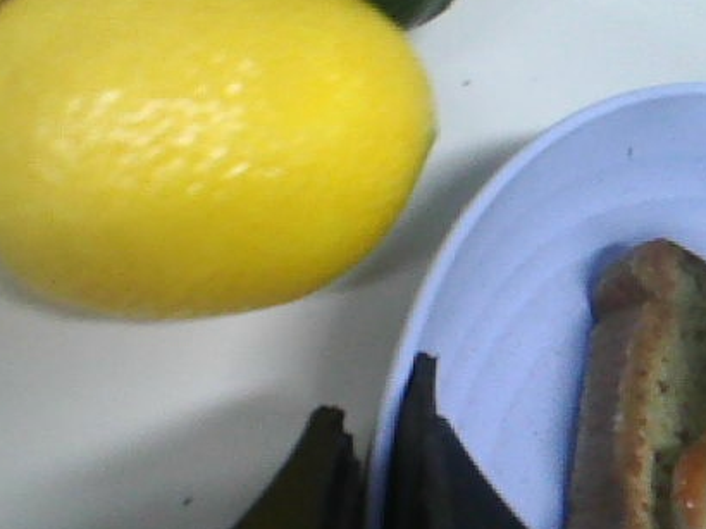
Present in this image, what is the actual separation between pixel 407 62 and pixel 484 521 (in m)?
0.085

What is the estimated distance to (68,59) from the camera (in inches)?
4.74

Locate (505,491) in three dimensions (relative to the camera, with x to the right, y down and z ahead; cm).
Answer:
(3.0, 4.5, 16.6)

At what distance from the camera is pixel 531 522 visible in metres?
0.166

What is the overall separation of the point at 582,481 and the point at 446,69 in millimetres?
112

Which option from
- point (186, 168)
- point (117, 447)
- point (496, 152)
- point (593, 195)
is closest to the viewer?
point (186, 168)

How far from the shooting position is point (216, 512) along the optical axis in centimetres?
15.1

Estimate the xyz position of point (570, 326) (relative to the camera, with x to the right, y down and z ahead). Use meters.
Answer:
(0.049, 0.014, 0.186)

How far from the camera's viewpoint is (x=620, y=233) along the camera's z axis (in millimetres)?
197

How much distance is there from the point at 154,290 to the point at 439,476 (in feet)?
0.186

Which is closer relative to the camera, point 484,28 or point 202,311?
point 202,311

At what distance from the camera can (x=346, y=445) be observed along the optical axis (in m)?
0.115

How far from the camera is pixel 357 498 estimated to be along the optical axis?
0.115m

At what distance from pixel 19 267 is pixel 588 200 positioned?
12.0cm

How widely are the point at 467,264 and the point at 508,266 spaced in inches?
0.87

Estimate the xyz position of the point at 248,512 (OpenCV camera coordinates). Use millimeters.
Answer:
(-11, 27, 91)

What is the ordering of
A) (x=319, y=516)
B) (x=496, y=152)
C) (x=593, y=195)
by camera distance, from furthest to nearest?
(x=496, y=152) → (x=593, y=195) → (x=319, y=516)

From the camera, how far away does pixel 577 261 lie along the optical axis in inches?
7.53

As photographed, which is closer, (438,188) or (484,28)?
(438,188)

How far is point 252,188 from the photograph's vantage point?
0.130 meters

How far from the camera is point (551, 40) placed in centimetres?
24.4

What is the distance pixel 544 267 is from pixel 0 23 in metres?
0.117
